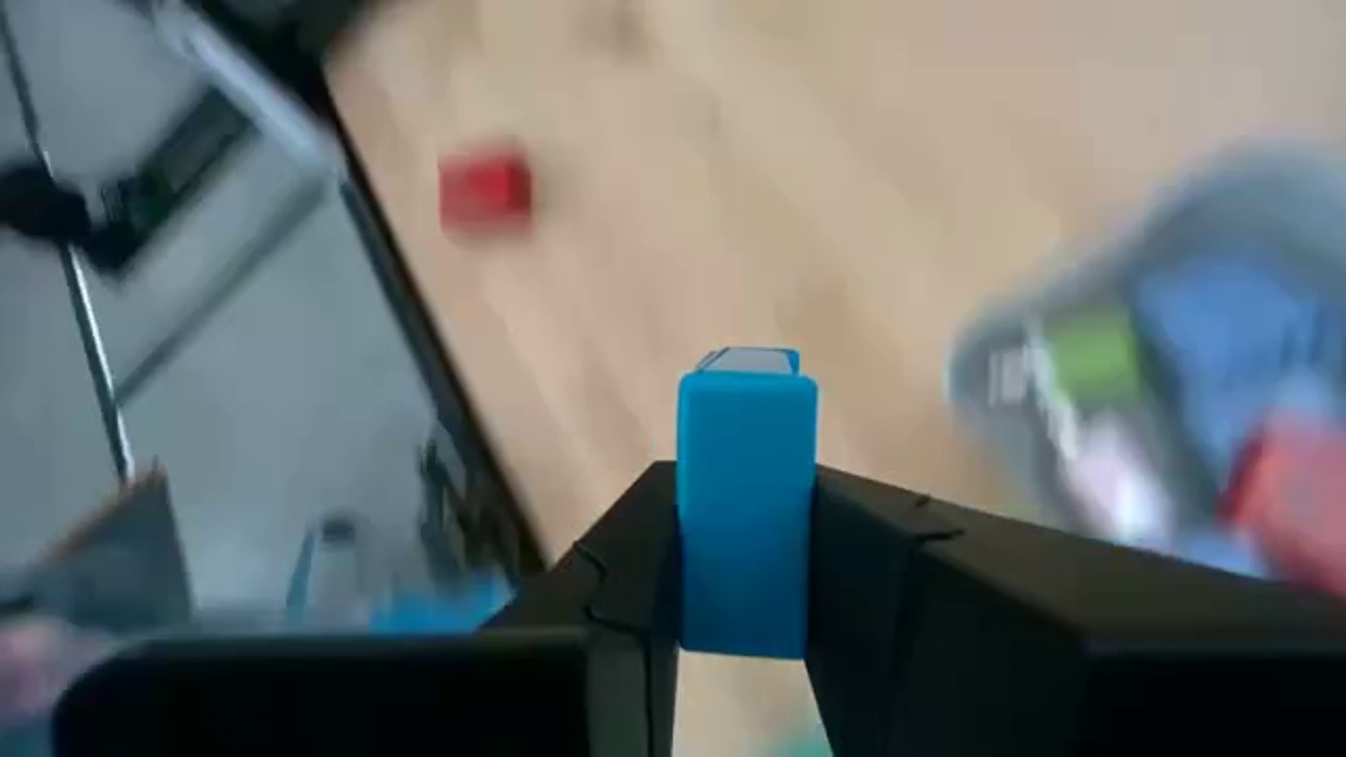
If a person has spotted the blue block at (x=745, y=396), is looking leftward in the picture the right advice for finding the narrow red block at (x=484, y=177)?
=> yes
If fog creeps into the image from the bottom edge, which of the blue block at (x=745, y=396) or the narrow red block at (x=484, y=177) is swallowed first?
=> the blue block
If y coordinates were measured upward from the bottom edge of the photo, which of the narrow red block at (x=484, y=177) or the blue block at (x=745, y=396) would have the smaller y?
=> the blue block
Seen by the camera, which item is not farther left, the blue block at (x=745, y=396) or the narrow red block at (x=484, y=177)?
=> the blue block
